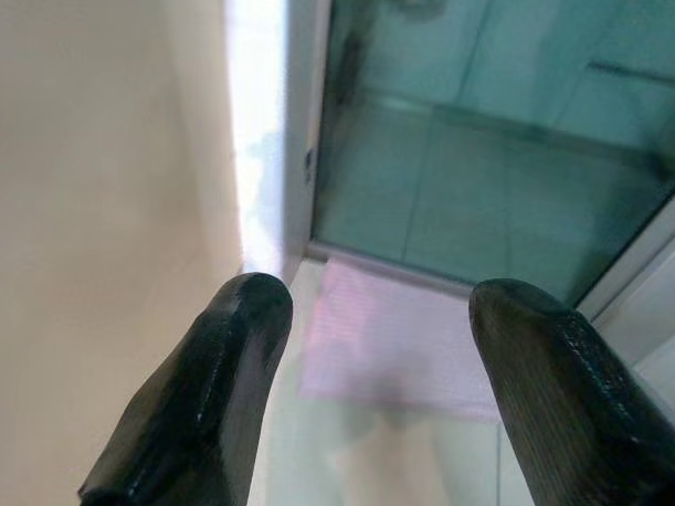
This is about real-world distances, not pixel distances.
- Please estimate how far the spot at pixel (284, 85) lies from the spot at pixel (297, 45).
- 6.2 centimetres.
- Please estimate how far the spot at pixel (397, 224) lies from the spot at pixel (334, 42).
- 42.7 centimetres.
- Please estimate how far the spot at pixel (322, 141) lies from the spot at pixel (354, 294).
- 32.9 centimetres.
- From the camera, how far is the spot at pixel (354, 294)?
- 96.0 centimetres.
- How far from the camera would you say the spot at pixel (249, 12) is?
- 58.0 centimetres.
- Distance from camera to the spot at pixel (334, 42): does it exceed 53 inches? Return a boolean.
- False
